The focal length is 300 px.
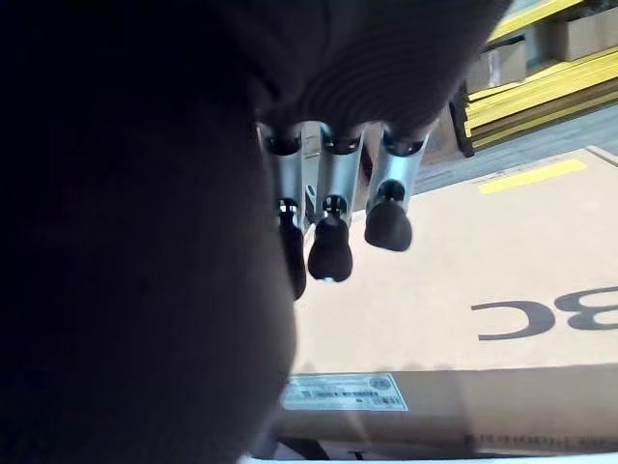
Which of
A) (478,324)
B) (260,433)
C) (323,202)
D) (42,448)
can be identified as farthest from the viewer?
(478,324)

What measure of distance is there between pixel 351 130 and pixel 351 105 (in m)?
0.010

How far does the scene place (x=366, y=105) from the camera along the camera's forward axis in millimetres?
77

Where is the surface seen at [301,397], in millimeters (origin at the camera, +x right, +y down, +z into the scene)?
(7, 159, 322)

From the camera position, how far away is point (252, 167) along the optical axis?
0.205 ft

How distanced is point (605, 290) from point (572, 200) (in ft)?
0.449

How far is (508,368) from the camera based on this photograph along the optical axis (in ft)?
0.758

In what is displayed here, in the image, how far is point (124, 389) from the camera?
0.046 meters

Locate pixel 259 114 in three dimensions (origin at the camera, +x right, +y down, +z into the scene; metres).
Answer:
(-0.008, -0.029, 0.067)

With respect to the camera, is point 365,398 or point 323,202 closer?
point 323,202

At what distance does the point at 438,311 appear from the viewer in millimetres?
295

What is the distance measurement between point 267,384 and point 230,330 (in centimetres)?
1.8

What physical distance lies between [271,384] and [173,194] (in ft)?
0.147

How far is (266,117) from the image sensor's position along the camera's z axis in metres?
0.073

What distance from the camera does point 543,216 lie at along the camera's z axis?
333 mm

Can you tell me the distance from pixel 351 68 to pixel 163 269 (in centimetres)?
5.7

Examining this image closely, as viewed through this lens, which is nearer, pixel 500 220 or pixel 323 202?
pixel 323 202

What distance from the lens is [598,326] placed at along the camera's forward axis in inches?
8.74

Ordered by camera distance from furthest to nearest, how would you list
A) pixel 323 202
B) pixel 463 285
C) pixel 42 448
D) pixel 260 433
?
pixel 463 285
pixel 323 202
pixel 260 433
pixel 42 448

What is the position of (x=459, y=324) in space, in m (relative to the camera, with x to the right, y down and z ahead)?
(0.149, 0.070, 0.276)

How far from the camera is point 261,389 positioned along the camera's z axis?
0.065 meters

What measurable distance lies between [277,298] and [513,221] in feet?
1.236

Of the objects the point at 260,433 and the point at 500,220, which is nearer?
the point at 260,433
